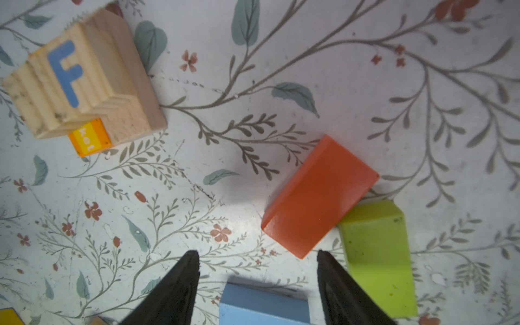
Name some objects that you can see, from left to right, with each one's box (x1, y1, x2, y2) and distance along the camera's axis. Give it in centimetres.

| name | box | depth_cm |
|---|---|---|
| wooden letter block | [5, 22, 138, 138] | 8.3 |
| yellow block | [69, 119, 113, 157] | 10.8 |
| blue block | [219, 283, 310, 325] | 12.2 |
| orange block | [261, 135, 379, 259] | 8.9 |
| green block | [338, 200, 418, 318] | 9.2 |

